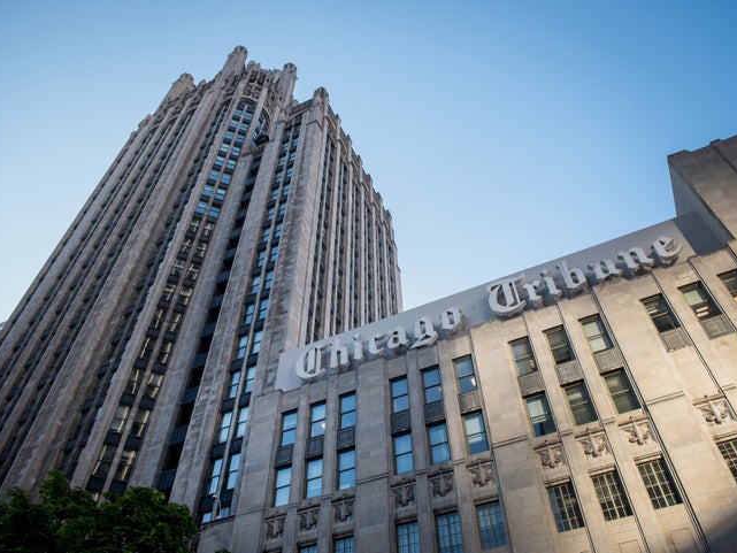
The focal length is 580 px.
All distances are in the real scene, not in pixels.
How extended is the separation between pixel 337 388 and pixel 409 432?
622 centimetres

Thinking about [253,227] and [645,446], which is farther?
[253,227]

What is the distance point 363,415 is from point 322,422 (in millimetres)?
3136

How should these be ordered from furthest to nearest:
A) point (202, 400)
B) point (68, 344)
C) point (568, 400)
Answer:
point (68, 344)
point (202, 400)
point (568, 400)

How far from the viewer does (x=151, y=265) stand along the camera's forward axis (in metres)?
69.6

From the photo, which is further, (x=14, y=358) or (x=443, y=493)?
(x=14, y=358)

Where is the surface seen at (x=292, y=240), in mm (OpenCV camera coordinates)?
(-7908, -3705, 59867)

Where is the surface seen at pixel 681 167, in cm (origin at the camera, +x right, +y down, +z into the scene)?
(2029, -709, 3726)

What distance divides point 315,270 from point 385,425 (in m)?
31.0

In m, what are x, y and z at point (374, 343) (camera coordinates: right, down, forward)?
(0.37, 4.34, 37.41)

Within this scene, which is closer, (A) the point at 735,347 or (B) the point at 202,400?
(A) the point at 735,347

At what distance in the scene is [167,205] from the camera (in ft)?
254

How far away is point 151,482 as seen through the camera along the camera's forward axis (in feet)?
151

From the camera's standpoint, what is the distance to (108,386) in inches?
2151

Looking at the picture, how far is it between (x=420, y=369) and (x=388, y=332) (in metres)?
4.28

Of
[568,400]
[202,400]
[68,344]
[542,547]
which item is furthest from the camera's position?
[68,344]

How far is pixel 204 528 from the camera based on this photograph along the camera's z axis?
34840 millimetres

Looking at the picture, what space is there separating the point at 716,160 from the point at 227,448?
3904 cm

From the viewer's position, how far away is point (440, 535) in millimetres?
27443

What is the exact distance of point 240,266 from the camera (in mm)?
60569

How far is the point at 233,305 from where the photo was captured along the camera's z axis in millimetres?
55881

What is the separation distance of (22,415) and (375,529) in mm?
44034

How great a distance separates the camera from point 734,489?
22958 millimetres
